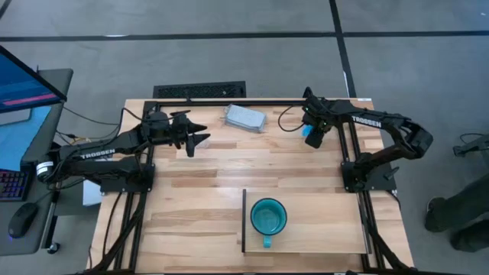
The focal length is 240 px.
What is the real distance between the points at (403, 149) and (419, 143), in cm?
4.2
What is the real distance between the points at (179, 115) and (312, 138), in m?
0.52
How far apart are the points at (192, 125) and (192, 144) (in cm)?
11.3
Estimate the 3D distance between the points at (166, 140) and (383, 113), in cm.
68.8
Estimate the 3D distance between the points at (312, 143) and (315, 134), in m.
0.04
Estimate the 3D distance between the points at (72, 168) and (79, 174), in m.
0.04
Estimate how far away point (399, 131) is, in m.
0.67
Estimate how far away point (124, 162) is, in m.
0.90
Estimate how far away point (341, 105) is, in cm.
80.9
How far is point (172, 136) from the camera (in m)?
0.82
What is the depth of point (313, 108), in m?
0.89
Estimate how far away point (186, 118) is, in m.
0.81
